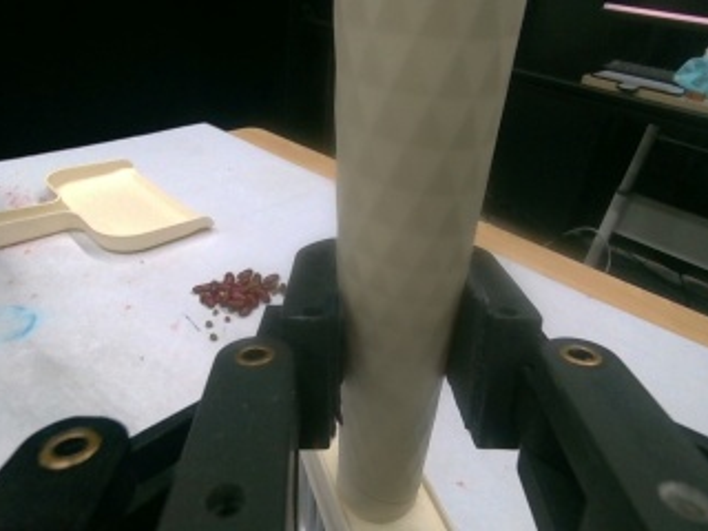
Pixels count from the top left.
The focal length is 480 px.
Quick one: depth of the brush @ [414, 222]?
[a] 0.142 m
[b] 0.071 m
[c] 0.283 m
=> [b] 0.071 m
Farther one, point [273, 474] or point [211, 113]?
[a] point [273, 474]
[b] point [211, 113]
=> [b] point [211, 113]
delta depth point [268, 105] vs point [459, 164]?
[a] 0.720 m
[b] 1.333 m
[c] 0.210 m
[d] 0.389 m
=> [b] 1.333 m
